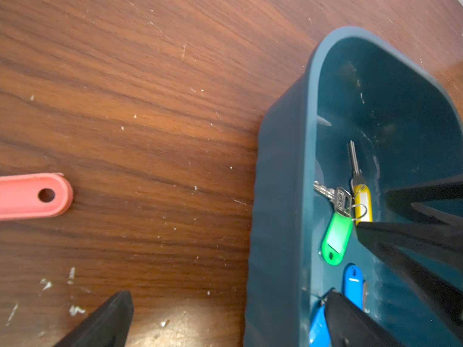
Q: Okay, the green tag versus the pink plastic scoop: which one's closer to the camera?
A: The pink plastic scoop, I think.
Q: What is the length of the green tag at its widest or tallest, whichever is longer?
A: 4.1 cm end to end.
